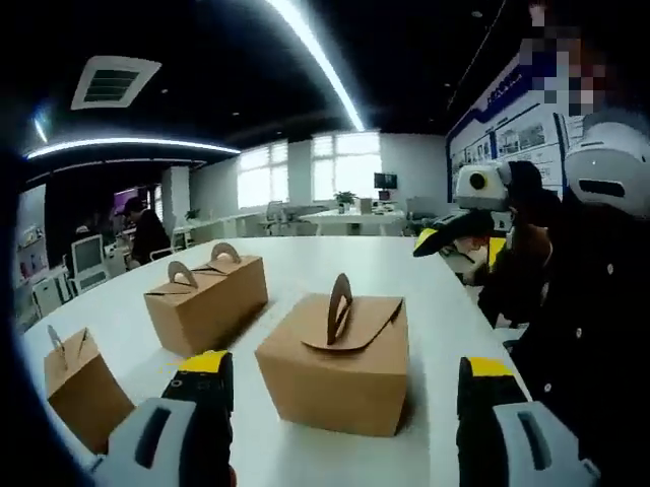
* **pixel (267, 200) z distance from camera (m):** 4.94
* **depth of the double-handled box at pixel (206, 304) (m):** 0.22
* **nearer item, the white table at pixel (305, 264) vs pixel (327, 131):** white table at pixel (305, 264)
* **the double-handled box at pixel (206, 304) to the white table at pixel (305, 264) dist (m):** 0.37
